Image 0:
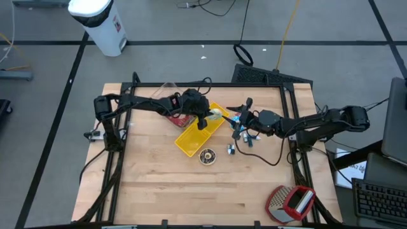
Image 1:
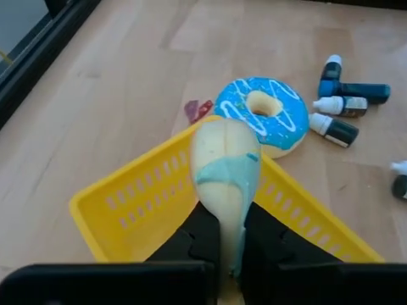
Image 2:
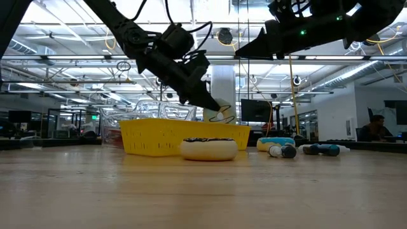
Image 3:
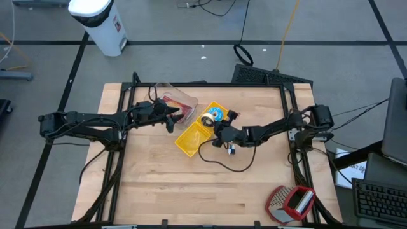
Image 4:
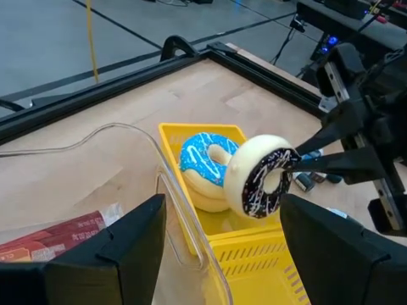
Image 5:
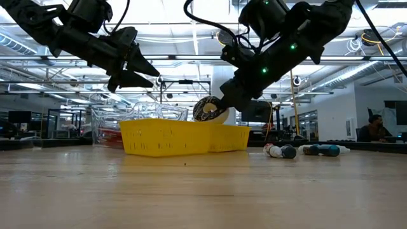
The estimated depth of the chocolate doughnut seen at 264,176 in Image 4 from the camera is 22.7 cm.
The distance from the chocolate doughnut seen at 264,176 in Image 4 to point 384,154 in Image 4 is 11.2 cm.
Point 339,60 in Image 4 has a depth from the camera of 26.1 cm.
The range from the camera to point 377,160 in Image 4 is 23.0 cm.
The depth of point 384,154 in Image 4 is 24.3 cm.
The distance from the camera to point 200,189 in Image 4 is 27.0 cm.
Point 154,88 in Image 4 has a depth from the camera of 48.7 cm.
